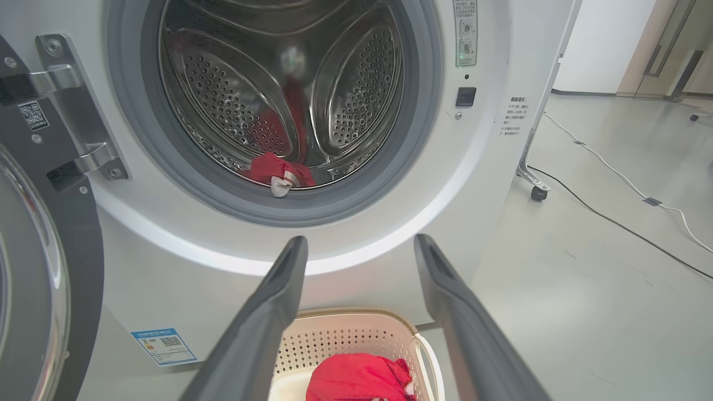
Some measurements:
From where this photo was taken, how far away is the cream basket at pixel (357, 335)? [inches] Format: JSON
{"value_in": 16.9}
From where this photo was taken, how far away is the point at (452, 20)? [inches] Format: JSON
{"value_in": 10.0}
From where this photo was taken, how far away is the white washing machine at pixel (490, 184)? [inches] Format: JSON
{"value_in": 14.4}
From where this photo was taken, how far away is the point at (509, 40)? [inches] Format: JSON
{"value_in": 10.5}
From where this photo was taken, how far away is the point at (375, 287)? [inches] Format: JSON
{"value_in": 18.3}
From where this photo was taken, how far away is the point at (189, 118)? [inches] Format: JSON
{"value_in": 12.3}
